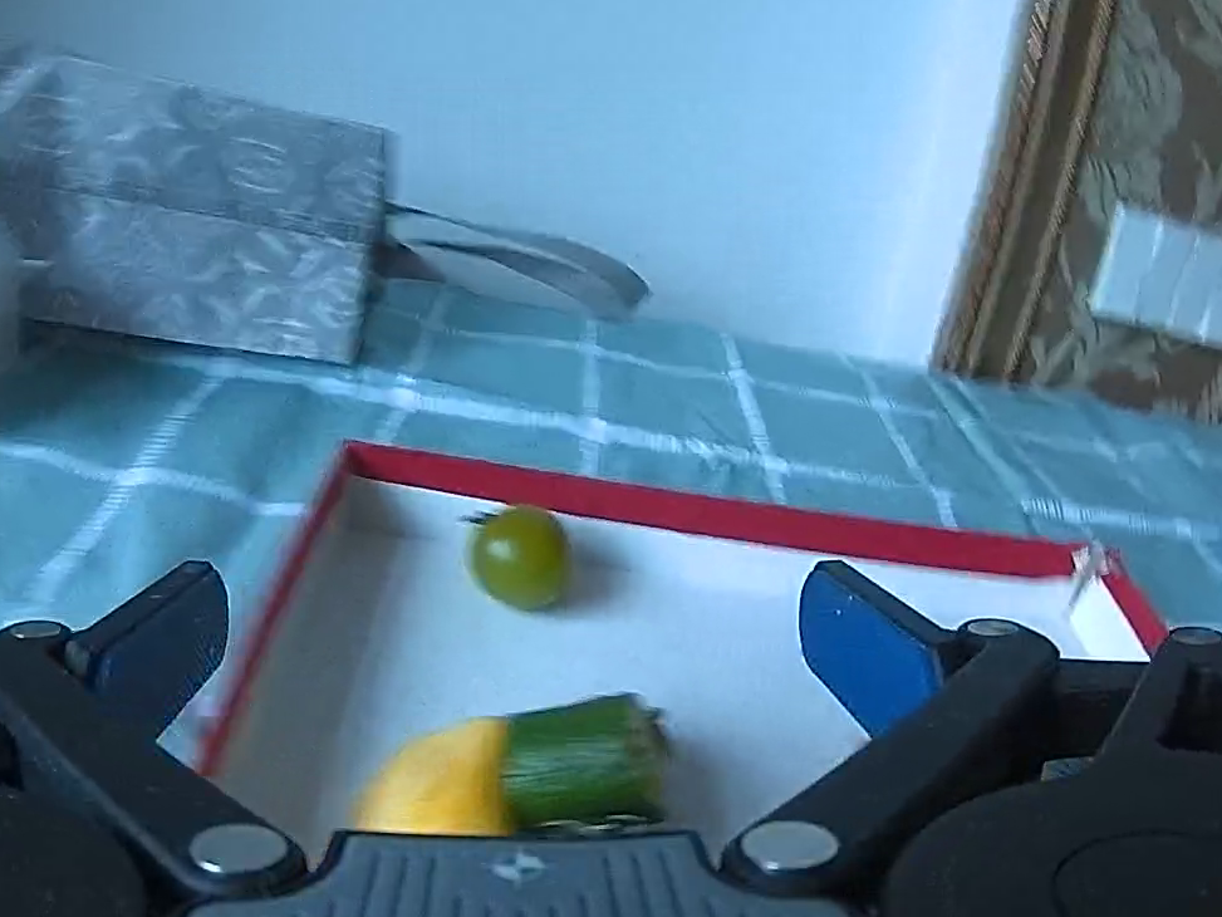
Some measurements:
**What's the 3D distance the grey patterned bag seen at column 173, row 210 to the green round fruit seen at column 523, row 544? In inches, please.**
That's roughly 10.0 inches.

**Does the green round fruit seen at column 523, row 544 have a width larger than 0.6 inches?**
Yes.

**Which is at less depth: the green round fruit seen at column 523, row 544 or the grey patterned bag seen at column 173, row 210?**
The green round fruit is nearer the lens.

